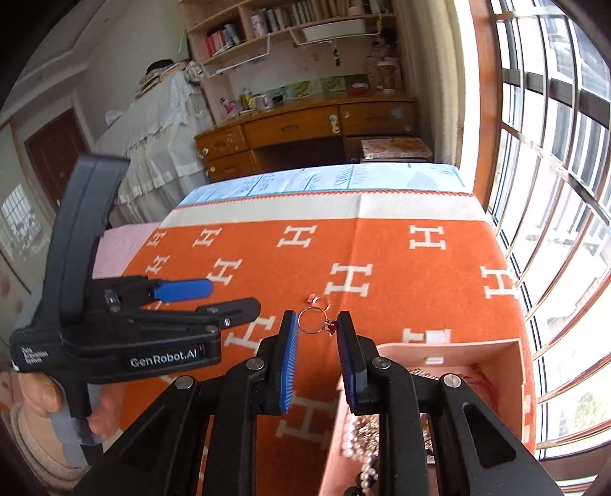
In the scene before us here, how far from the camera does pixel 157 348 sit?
8.1cm

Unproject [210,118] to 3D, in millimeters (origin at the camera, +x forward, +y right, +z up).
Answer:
(1233, -700, 962)

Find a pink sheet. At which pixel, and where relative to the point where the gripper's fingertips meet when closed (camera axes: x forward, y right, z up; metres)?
[115, 244], offset (0.669, -0.946, 0.122)

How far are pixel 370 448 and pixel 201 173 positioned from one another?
1.563 m

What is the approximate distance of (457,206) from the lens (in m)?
0.296

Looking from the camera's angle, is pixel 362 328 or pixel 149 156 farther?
pixel 149 156

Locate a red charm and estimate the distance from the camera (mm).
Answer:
[314, 321], 223 mm

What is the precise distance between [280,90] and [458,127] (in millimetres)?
1313

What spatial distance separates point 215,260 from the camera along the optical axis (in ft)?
1.071

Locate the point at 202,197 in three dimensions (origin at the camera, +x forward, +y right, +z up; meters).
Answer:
(0.518, -0.280, 0.162)

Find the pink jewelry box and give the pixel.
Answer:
(511,366)

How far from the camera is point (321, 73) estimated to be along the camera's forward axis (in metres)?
1.135

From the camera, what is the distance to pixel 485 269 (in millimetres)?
214

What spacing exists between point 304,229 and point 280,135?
2.977 ft

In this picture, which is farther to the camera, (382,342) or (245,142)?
(245,142)

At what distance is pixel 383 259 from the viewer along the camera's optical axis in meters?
0.259

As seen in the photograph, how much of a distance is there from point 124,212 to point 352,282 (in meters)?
2.154

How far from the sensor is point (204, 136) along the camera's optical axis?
107.0 cm

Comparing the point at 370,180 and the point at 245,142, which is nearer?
the point at 370,180

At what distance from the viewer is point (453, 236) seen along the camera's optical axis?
0.849ft
